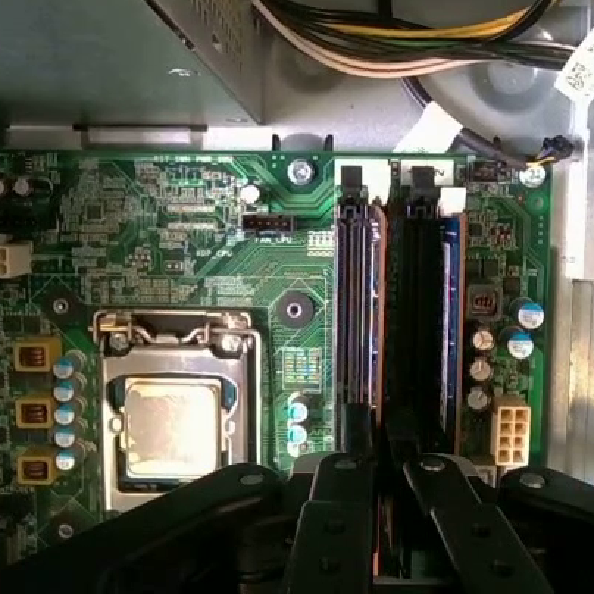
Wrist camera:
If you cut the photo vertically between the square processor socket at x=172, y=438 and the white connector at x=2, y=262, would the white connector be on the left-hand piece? yes
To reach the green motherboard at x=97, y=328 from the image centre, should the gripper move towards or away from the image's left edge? towards
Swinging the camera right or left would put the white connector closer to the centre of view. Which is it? left
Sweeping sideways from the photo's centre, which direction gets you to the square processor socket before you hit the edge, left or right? left
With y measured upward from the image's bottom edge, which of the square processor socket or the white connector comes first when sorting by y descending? the white connector
